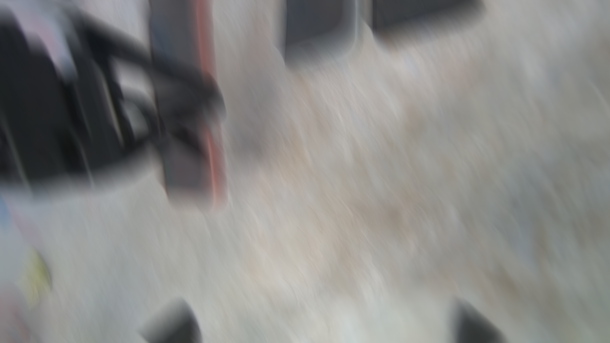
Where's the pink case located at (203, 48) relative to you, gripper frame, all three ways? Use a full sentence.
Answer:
Reaching the pink case located at (203, 48) means the fingers travel 7.9cm to the left, 7.3cm up and 13.5cm forward.
